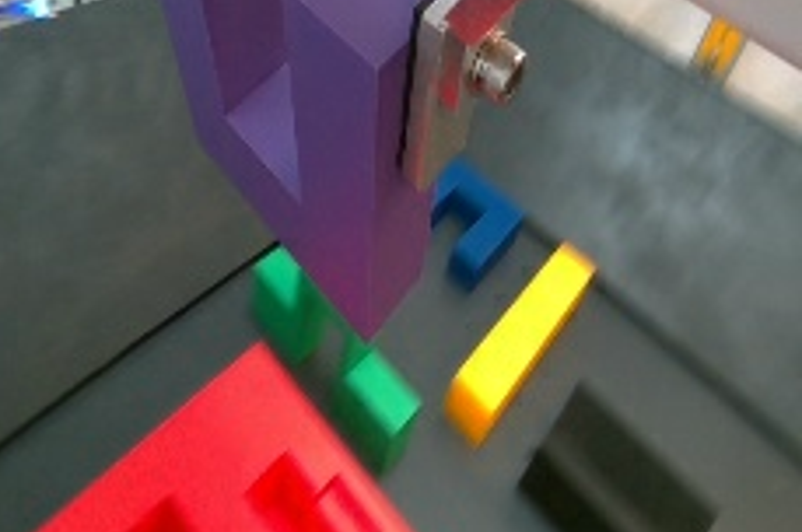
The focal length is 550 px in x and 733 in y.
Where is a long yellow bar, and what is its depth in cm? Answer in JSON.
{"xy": [509, 355], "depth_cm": 46.7}
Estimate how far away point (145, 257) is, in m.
0.46
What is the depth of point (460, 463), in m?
0.44
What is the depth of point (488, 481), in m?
0.44
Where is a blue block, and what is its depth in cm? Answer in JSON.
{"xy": [492, 222], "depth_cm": 57.9}
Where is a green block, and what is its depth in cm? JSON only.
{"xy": [376, 411], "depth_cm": 40.4}
